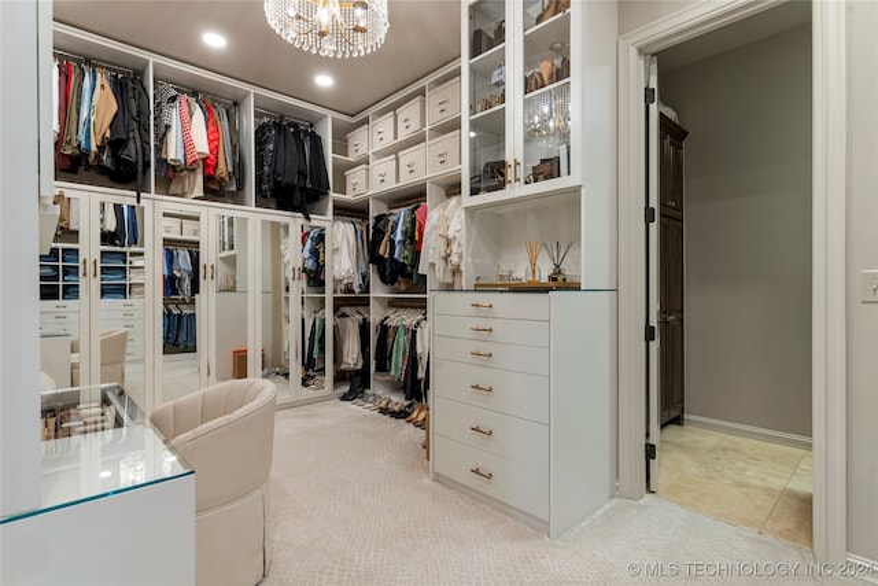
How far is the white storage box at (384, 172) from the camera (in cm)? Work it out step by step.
Opposite edges: (394, 154), (372, 189)
True span ≈ 37.8 cm
Apparent span = √((394 − 372)² + (189 − 154)²) = 41 px
Focal length ≈ 430 px
Distance from the camera = focal length × true span / apparent span = 430 × 37.8 / 41 = 396.4 cm
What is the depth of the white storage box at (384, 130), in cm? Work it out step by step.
Opposite edges: (392, 111), (373, 149)
True span ≈ 39.5 cm
Apparent span = √((392 − 373)² + (149 − 111)²) = 42 px
Distance from the camera = focal length × true span / apparent span = 430 × 39.5 / 42 = 404.4 cm
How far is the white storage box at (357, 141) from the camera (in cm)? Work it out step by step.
Opposite edges: (357, 128), (357, 157)
True span ≈ 29.7 cm
Apparent span = 157 − 128 = 29 px
Distance from the camera = focal length × true span / apparent span = 430 × 29.7 / 29 = 440.4 cm
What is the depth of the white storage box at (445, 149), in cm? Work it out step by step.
Opposite edges: (458, 130), (427, 174)
True span ≈ 42.6 cm
Apparent span = √((458 − 427)² + (174 − 130)²) = 54 px
Distance from the camera = focal length × true span / apparent span = 430 × 42.6 / 54 = 339.2 cm
